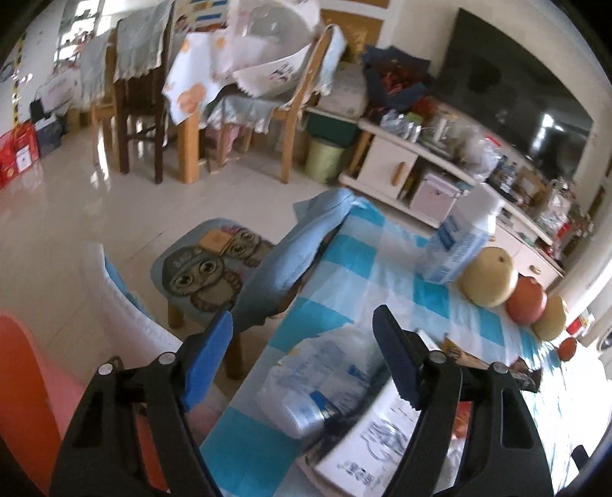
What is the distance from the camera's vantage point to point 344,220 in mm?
318

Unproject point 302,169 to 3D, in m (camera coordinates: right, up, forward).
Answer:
(0.003, 0.524, 1.468)

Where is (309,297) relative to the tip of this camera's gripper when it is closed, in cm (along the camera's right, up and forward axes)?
(0.6, -0.8, 7.5)

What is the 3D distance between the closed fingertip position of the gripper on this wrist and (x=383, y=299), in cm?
12.4

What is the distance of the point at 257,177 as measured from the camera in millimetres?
1274

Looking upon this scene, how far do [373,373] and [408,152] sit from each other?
116.6cm

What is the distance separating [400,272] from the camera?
0.260 m

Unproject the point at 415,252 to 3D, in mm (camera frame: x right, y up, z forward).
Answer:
(155, -5, 296)

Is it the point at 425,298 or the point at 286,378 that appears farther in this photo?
the point at 425,298

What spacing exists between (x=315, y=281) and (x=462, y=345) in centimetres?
18.1

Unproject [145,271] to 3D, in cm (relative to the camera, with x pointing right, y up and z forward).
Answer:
(-54.2, -7.5, 67.7)

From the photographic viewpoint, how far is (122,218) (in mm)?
818

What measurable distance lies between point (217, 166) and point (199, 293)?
42.84 inches

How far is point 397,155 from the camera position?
1.057 m

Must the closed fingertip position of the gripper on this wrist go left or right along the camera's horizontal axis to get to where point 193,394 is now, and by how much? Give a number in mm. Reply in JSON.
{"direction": "left", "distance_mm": 36}

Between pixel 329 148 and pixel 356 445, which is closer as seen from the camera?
pixel 356 445

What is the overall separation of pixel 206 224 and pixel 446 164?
1.123 metres

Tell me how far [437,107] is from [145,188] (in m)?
1.674

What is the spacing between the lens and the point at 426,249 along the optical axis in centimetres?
26.6

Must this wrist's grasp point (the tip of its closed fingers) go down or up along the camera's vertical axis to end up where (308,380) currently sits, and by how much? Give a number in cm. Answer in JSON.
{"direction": "down", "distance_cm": 4.7}

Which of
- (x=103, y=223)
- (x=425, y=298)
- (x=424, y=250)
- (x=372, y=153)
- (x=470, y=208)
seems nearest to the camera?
(x=470, y=208)

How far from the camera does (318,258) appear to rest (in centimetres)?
25.4

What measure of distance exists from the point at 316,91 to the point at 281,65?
0.286m

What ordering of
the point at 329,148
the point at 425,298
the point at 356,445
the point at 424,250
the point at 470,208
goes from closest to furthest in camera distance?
the point at 356,445 → the point at 470,208 → the point at 425,298 → the point at 424,250 → the point at 329,148

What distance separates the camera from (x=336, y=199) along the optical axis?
1.002ft

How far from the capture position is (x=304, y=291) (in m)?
0.212

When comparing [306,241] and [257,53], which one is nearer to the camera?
[306,241]
